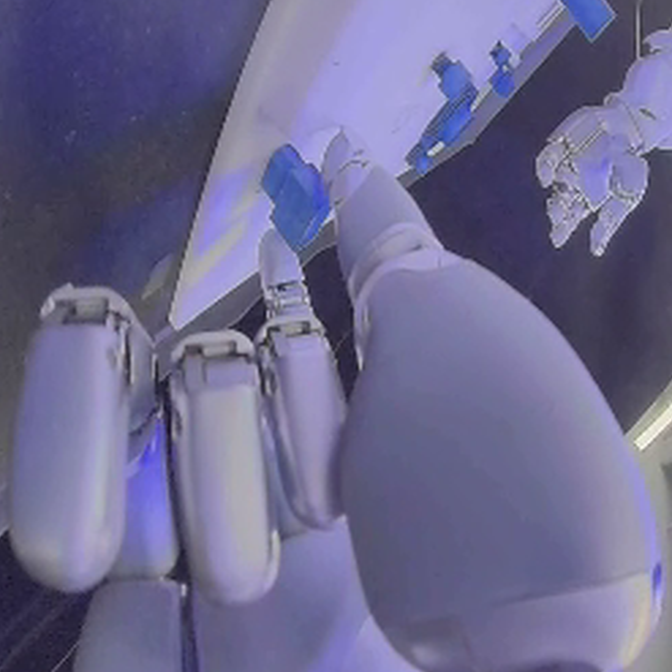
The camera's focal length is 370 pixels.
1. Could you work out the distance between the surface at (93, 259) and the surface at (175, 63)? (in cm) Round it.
5 cm
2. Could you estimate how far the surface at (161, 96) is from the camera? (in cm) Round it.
7 cm
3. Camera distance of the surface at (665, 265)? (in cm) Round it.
89 cm
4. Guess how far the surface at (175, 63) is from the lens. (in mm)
64 mm
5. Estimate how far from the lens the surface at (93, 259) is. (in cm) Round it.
9 cm
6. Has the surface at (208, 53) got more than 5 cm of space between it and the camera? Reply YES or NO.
YES
